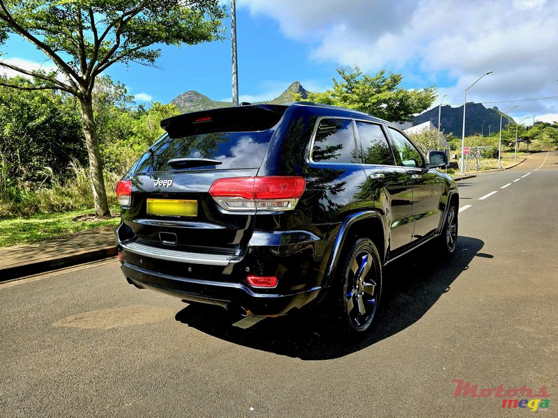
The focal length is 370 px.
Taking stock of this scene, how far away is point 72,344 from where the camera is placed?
2881mm

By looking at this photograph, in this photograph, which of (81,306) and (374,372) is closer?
(374,372)

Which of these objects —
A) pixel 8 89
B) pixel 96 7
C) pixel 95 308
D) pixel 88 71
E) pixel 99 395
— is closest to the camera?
pixel 99 395

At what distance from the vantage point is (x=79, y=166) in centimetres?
1207

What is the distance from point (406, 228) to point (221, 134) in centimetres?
212

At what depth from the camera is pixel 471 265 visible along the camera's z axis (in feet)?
16.0

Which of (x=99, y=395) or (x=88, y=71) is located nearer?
(x=99, y=395)

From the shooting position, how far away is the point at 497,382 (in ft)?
7.43

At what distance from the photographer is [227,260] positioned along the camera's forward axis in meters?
2.31

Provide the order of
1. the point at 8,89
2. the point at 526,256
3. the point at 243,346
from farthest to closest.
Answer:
the point at 8,89
the point at 526,256
the point at 243,346

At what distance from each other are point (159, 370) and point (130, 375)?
0.19 metres

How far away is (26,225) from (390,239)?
25.3 ft

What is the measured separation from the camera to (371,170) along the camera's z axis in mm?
3094

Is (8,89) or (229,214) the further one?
(8,89)

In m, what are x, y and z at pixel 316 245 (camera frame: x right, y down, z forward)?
(0.24, 0.24, 2.37)

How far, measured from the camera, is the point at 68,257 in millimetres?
5258

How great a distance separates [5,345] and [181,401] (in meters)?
1.75

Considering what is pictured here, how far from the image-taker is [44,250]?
221 inches

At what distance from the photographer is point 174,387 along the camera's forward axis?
2271 millimetres

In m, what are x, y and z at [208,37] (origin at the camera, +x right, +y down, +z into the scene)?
(-1.79, -4.32, 9.21)

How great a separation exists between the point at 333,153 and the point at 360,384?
160 cm

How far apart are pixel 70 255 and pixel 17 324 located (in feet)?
7.18

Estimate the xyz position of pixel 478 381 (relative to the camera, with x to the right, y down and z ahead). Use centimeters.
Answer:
(125, 108, 228)
